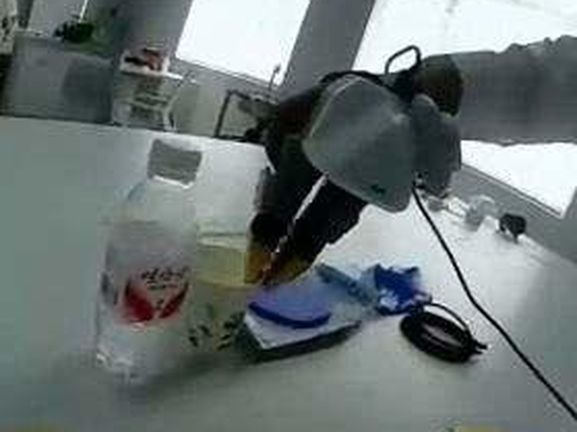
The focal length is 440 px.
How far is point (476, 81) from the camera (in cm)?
29.3
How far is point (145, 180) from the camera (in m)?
0.261
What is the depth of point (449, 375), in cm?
45.5
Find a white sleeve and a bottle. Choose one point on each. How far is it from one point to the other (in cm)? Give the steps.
White sleeve: pixel (569, 87), depth ≈ 27.7 cm
Bottle: pixel (152, 230), depth ≈ 25.8 cm
Difference in the image plane ≈ 34.6 cm
Depth difference = 27.7 − 25.8 = 1.9 cm
Distance = √(difference in the image plane² + depth difference²) = √(34.6² + 1.9²) = 34.7 cm
